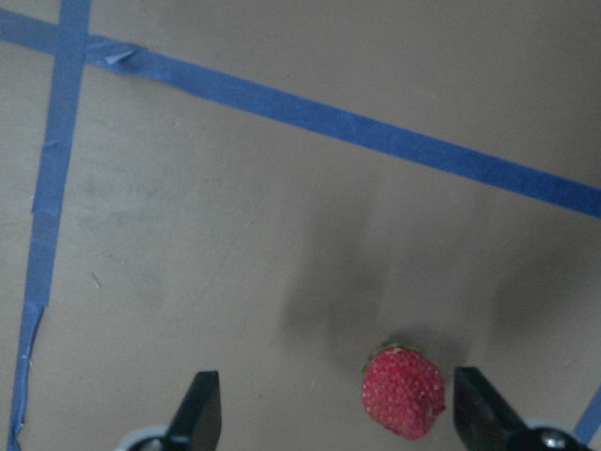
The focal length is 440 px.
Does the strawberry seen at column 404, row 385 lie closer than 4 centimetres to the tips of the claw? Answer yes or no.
Yes.
